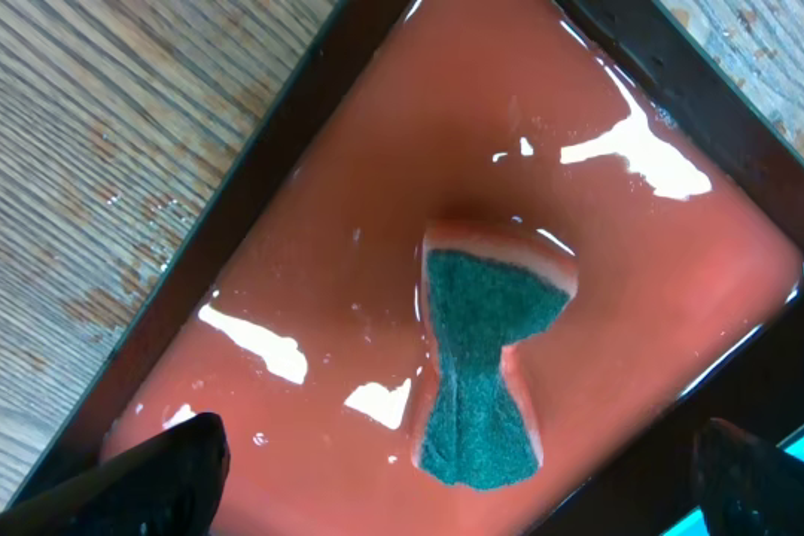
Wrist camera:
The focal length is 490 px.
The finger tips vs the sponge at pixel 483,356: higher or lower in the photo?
lower

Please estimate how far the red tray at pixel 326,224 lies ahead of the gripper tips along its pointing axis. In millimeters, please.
87

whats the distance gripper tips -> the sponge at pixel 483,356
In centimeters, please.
6.4

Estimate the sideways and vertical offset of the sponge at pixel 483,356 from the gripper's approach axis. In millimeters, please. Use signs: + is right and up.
8, -23

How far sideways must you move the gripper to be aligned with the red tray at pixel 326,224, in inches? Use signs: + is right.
-1.8

